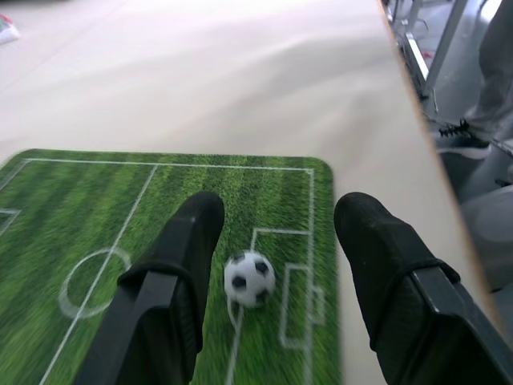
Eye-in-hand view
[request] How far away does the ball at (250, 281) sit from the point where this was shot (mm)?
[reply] 137 mm
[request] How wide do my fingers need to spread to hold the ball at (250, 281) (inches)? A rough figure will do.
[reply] 1 in
